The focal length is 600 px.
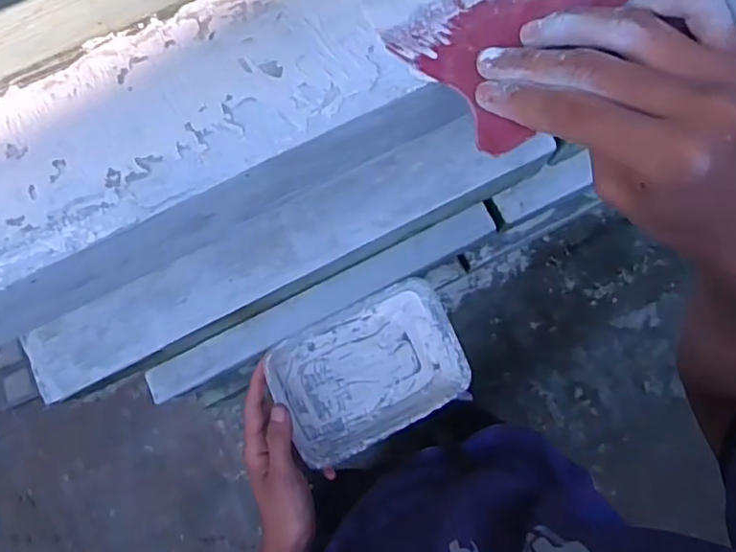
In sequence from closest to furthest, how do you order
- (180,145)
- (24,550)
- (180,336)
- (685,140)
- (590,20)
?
(685,140), (590,20), (180,145), (180,336), (24,550)

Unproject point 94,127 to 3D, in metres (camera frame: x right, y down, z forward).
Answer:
(-0.132, -0.071, 0.288)

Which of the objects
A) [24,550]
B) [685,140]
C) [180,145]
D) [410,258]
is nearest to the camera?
[685,140]

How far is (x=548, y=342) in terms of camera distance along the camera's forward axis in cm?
161.3

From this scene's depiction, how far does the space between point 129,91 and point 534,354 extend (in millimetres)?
1458

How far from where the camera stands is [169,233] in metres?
0.308

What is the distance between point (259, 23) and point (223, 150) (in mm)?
68

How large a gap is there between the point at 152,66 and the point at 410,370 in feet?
1.213

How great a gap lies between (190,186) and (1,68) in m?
0.105

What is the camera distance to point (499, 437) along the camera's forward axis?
0.666 meters

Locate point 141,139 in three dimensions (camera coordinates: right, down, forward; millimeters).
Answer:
(-109, -65, 287)

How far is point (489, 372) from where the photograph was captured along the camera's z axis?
161.3cm

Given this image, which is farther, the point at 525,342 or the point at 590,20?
the point at 525,342

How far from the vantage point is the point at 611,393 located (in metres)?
1.579

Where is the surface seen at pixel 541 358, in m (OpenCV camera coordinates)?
(0.461, 0.220, 1.606)

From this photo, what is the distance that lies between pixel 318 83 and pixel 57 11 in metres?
0.120

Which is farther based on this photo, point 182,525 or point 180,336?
point 182,525

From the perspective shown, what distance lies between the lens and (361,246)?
22.58 inches

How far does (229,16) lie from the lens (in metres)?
0.299

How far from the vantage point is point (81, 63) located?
294 millimetres

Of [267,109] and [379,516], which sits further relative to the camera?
[379,516]

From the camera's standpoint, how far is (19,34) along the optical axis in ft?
0.879

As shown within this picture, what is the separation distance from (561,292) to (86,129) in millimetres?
1504
